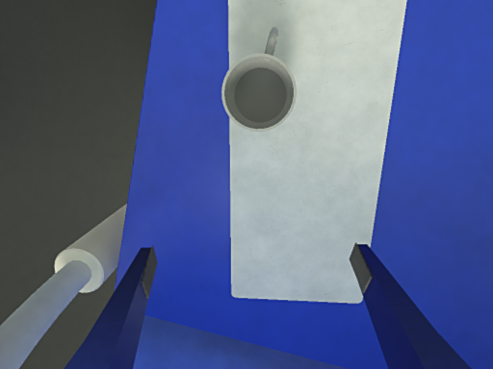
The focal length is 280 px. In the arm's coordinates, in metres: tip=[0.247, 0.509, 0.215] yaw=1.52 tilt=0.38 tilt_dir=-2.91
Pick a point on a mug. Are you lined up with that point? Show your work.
Mug: at (259, 89)
Where the gripper would land: (262, 147)
Gap right in the image ≈ -0.006 m
Gap up in the image ≈ 0.084 m
Image right, in the arm's axes = (cos(yaw), sin(yaw)) = (cos(1.52), sin(1.52)) = (0.051, 0.999)
Image up, in the arm's axes = (-sin(yaw), cos(yaw)) = (-0.999, 0.051)
Move = gap right · image right + gap up · image up = -0.006 · (0.051, 0.999) + 0.084 · (-0.999, 0.051) = (-0.084, -0.002) m
Goal = tip + move = (0.247, 0.509) + (-0.084, -0.002) = (0.163, 0.507) m
Length of the move = √((-0.084)² + (-0.002)²) = 0.084 m
Lined up (within 0.02 m)? 0.084 ≥ 0.02, so no
